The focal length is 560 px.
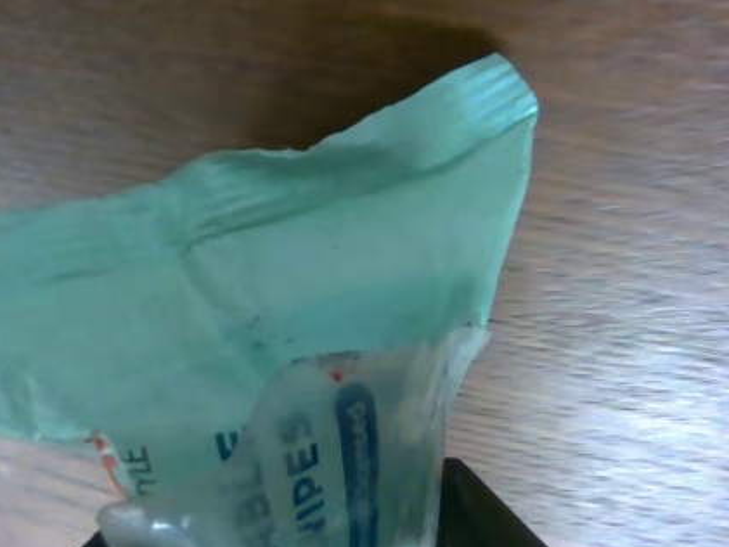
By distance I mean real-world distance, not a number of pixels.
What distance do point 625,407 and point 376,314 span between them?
4.8 cm

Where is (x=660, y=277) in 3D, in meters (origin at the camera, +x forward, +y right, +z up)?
(0.091, 0.045, -0.001)

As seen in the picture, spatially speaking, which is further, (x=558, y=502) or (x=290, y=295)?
(x=558, y=502)

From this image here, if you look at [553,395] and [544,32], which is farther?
[553,395]

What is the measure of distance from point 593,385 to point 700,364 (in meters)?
0.017

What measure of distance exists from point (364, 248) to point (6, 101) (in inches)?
2.64

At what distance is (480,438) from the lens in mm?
113

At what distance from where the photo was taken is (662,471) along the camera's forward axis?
0.360 ft

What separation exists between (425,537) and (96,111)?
0.284 ft

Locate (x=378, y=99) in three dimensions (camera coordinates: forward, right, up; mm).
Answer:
(83, 2, 26)

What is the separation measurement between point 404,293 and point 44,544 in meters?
0.148

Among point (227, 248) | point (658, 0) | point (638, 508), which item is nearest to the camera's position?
point (658, 0)

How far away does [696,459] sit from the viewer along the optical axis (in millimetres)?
107

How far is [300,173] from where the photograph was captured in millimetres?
89

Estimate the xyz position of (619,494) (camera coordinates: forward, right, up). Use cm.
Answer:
(11.4, 5.0, -4.3)

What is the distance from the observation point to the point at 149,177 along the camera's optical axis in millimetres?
95

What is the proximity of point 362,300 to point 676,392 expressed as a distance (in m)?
0.056

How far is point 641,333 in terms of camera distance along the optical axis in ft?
0.315

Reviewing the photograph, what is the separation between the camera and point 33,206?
10.1 centimetres

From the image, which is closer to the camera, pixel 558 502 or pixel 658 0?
pixel 658 0

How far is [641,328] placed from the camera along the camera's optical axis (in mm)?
96

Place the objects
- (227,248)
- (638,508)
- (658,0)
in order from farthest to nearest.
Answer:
(638,508) > (227,248) > (658,0)

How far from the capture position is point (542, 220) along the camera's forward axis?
0.292ft
